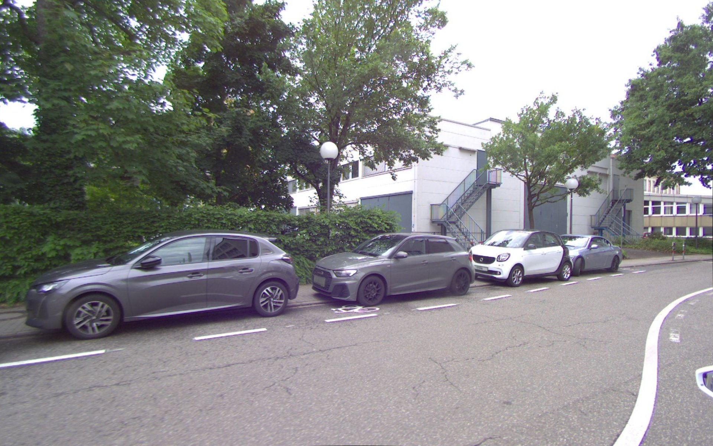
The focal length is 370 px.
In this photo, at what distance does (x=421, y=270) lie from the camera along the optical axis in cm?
805

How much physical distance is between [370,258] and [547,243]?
6500 millimetres

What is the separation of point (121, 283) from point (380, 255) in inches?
180

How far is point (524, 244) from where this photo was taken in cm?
1049

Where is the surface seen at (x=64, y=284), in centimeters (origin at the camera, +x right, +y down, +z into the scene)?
(-398, 77, 493)

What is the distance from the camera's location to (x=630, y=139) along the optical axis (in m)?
27.9

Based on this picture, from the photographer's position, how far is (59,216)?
730 centimetres

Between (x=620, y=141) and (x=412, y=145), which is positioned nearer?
(x=412, y=145)

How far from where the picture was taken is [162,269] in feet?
18.1

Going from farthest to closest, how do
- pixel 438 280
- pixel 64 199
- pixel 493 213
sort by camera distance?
pixel 493 213 > pixel 64 199 > pixel 438 280

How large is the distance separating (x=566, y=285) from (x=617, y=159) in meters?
25.7

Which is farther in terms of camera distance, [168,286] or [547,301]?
[547,301]

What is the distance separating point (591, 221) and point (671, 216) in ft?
71.2

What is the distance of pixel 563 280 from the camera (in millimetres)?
10779

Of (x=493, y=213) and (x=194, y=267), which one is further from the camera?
(x=493, y=213)

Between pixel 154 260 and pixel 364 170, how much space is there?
22419 mm

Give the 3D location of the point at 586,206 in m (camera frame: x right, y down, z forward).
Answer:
(19.62, -1.60, 31.60)

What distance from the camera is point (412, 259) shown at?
7.91m

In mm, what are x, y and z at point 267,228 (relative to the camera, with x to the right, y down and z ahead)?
(-2350, 64, 9386)

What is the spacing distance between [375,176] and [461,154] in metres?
5.72

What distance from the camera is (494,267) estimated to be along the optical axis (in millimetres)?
10169

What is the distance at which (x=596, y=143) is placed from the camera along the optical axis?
691 inches

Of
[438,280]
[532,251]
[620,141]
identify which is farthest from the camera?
[620,141]
